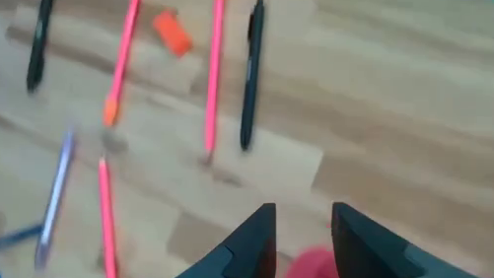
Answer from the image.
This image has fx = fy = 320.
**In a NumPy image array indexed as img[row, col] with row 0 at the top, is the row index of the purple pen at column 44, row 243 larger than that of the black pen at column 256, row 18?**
Yes.

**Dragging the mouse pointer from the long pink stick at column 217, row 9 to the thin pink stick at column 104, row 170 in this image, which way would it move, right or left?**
Left.

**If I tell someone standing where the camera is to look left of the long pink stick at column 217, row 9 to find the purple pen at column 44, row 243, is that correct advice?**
Yes.

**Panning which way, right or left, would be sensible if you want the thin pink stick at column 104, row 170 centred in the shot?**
Left.

